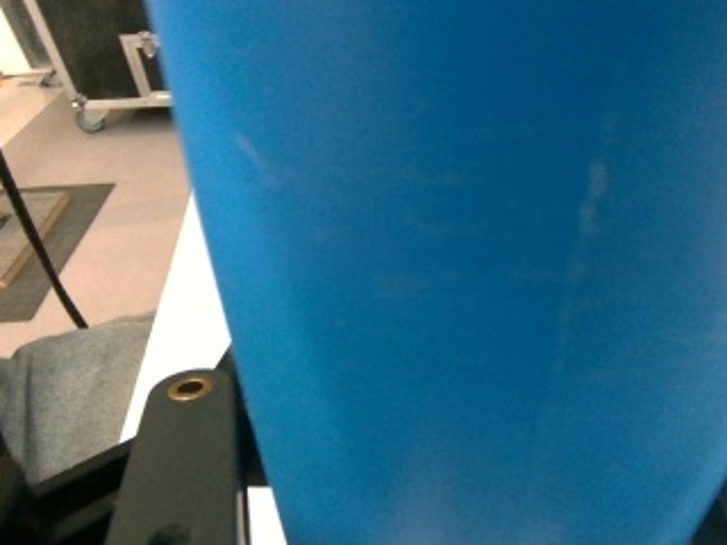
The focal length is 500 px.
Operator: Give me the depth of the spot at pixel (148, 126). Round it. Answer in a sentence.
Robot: Seen from the camera, the spot at pixel (148, 126) lies at a depth of 7 feet.
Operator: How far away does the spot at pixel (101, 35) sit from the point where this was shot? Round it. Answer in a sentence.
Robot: From the viewpoint of this photo, the spot at pixel (101, 35) is 6 feet away.
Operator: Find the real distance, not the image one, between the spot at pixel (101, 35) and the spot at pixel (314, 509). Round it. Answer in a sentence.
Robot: The real-world distance between the spot at pixel (101, 35) and the spot at pixel (314, 509) is approximately 7 feet.
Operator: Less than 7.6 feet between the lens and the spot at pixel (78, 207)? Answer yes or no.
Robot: yes
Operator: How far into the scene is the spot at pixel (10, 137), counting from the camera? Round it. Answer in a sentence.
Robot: The spot at pixel (10, 137) appears at a camera distance of 7 feet.
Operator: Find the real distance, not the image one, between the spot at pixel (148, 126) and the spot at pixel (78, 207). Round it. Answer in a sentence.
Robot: A straight line from the spot at pixel (148, 126) to the spot at pixel (78, 207) would be 2 feet long.
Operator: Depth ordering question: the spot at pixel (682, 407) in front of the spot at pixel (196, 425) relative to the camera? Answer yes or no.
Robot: yes
